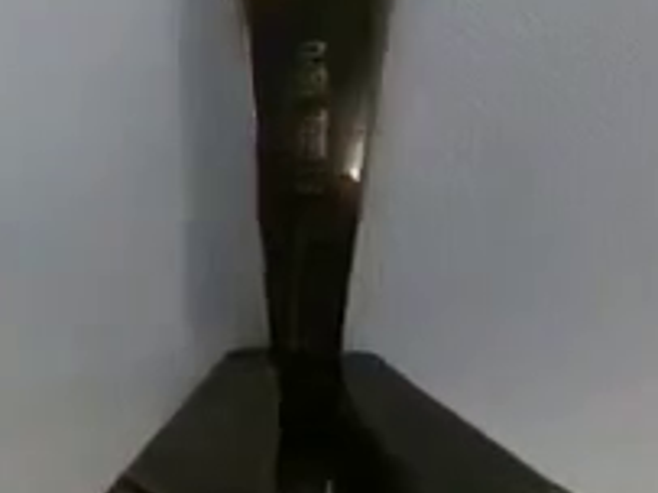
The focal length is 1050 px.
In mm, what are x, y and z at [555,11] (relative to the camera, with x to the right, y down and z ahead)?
(22, -23, 107)

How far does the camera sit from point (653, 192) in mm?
112

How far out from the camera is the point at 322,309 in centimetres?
10.2

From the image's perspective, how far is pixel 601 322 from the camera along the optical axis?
0.115 metres

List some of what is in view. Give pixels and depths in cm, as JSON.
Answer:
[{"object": "dark spoon", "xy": [312, 37], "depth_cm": 9.6}]

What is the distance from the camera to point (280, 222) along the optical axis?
0.099 meters

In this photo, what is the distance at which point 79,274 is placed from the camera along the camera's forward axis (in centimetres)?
10.9

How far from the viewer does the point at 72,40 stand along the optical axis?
0.103 m

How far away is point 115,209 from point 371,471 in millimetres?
39

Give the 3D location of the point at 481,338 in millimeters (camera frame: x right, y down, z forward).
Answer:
(16, 10, 115)

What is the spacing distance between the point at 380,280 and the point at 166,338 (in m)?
0.024

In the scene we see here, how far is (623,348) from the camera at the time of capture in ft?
0.382

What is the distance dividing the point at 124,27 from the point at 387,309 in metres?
0.040

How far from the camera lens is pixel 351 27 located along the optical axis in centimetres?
9.7

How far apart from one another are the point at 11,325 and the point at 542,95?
0.197 feet
